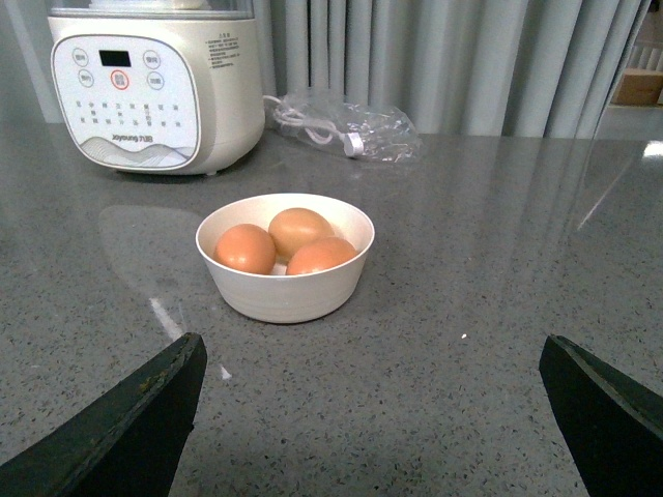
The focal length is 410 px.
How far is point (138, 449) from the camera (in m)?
0.074
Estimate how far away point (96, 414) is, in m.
0.071
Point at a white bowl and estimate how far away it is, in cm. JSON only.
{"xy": [277, 297], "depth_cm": 24.2}
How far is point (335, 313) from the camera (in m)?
0.278
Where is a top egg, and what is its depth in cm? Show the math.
Location: (297, 227)
Edges: (273, 242), (321, 215)
Size in pixels = √((321 - 273)² + (242 - 215)²) = 55 px
Physical size ≈ 4.0 cm
Depth = focal length · physical size / size in pixels = 410 · 4.0 / 55 = 29.8 cm
